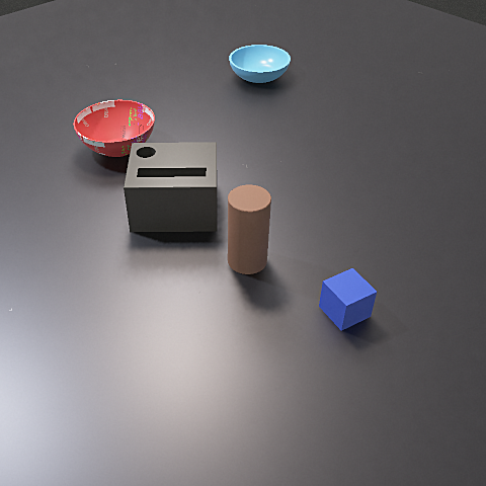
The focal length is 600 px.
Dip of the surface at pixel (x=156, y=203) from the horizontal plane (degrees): 90 deg
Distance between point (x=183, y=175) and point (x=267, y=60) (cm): 38.3 cm
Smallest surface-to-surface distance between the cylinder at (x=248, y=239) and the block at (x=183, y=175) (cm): 3.6 cm
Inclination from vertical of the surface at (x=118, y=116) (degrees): 35 deg
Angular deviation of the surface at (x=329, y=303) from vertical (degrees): 0 deg
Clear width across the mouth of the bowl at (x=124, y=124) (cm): 10.0 cm
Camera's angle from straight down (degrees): 47 deg
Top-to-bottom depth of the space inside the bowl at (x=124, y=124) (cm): 4.1 cm
